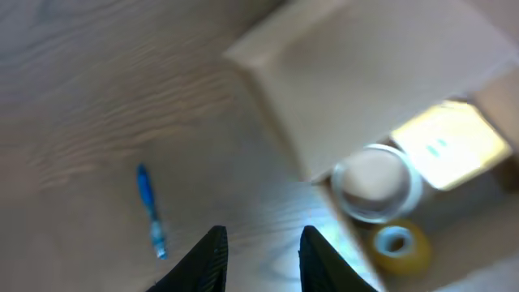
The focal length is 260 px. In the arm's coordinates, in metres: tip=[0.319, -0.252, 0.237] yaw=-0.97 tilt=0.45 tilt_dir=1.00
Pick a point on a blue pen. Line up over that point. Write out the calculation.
Blue pen: pixel (143, 178)
Spot straight below the gripper: (295, 165)
Gap right in the picture ≈ -0.215 m
Gap up in the picture ≈ -0.026 m
Picture right, in the arm's axes = (cos(yaw), sin(yaw)) = (cos(-0.97), sin(-0.97)) = (0.565, -0.825)
Picture up, in the arm's axes = (-sin(yaw), cos(yaw)) = (0.825, 0.565)
Move = gap right × picture right + gap up × picture up = -0.215 × (0.565, -0.825) + (-0.026) × (0.825, 0.565) = (-0.143, 0.163) m
Target = tip + move = (0.319, -0.252) + (-0.143, 0.163) = (0.176, -0.089) m
Length of the move = √((-0.143)² + 0.163²) = 0.217 m
Lined up to begin with (within 0.02 m)? 0.217 ≥ 0.02, so no
